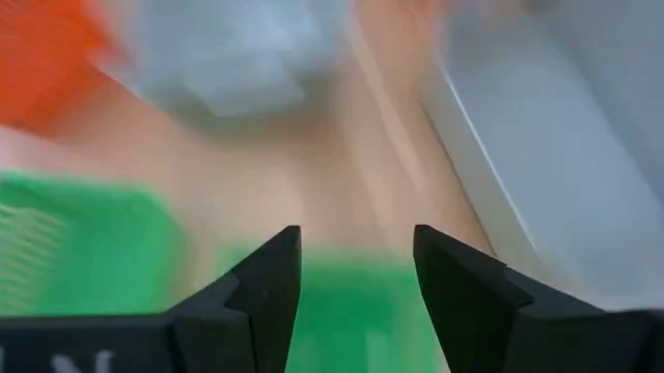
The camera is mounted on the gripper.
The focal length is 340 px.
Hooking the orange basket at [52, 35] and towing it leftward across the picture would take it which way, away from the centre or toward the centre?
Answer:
Away from the centre.
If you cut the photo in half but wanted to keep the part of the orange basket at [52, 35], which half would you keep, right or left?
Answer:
Left.
